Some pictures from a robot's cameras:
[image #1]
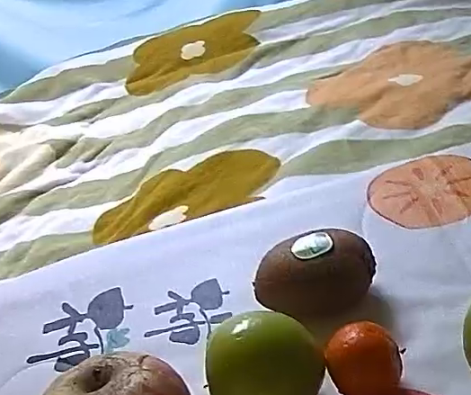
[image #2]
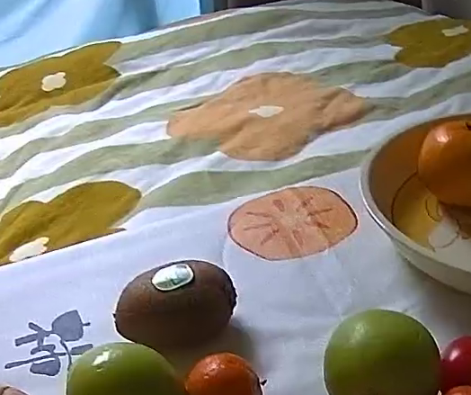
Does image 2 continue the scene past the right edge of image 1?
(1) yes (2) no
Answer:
(1)
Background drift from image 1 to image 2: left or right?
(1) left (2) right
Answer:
(1)
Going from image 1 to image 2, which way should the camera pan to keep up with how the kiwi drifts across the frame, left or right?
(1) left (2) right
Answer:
(1)
